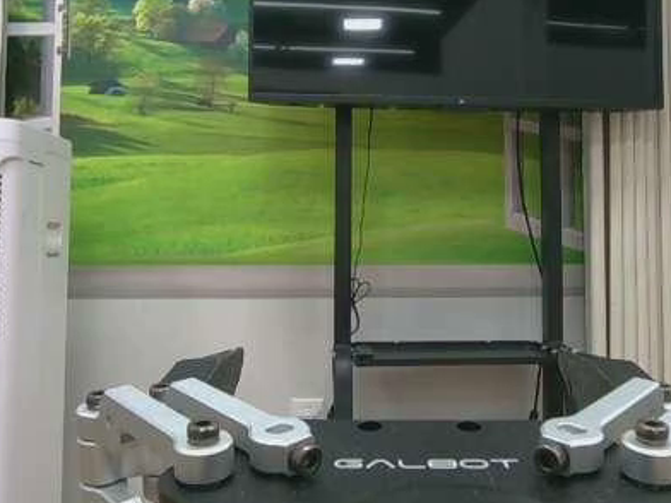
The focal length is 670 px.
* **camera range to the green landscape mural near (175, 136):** 1.74 m
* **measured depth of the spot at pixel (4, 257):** 1.24 m
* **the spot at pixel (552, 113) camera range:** 1.61 m
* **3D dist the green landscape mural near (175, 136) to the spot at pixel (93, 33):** 0.34 m
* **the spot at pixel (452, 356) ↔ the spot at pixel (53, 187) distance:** 0.92 m
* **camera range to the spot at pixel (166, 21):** 1.74 m
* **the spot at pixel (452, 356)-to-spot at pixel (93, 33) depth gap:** 0.26 m
